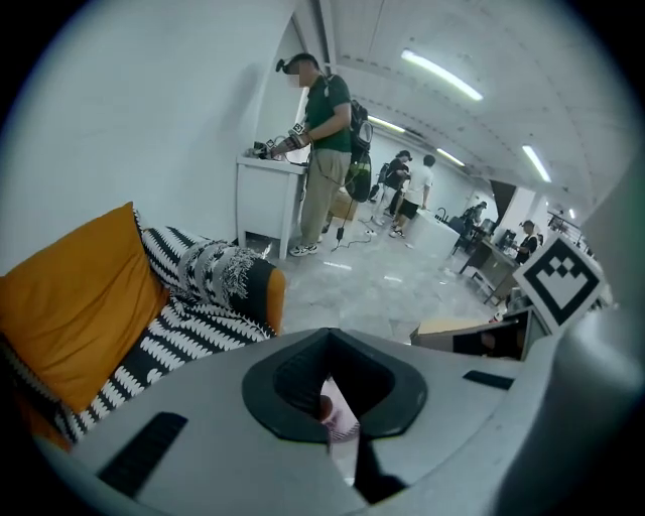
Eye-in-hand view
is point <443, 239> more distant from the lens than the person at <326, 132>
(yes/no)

Yes.

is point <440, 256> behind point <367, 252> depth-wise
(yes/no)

Yes.

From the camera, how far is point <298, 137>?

0.86 meters.

